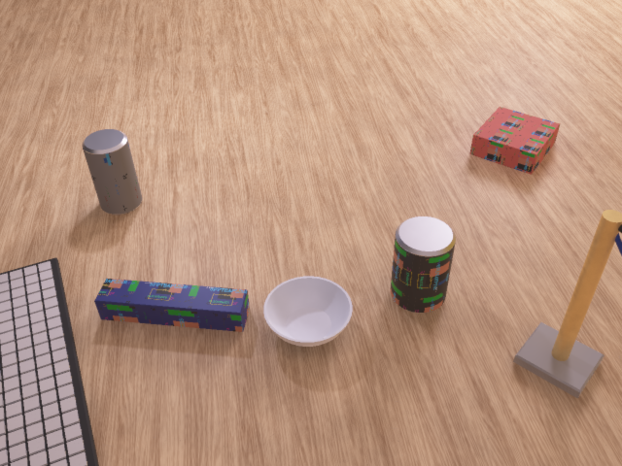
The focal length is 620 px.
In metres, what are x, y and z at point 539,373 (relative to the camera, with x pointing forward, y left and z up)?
(0.733, -0.269, -0.165)

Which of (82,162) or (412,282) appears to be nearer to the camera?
(412,282)

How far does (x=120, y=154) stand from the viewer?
0.921 meters

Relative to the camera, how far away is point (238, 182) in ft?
3.432

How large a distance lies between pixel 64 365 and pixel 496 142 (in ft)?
2.445

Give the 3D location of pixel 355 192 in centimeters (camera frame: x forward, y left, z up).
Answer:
(101.7, -7.2, 6.6)

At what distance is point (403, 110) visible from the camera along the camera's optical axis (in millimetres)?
1213

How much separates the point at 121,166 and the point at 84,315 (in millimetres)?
234

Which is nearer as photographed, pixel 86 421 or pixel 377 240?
pixel 86 421

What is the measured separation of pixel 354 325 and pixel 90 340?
0.337 m

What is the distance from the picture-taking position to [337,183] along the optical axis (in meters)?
1.038

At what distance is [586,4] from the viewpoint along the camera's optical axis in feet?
5.230

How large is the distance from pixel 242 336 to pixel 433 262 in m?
0.258

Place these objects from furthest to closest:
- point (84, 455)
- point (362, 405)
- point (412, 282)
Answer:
1. point (412, 282)
2. point (362, 405)
3. point (84, 455)

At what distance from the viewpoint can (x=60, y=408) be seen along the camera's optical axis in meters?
0.704

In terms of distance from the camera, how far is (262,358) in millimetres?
768

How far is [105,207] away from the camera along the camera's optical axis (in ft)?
3.202

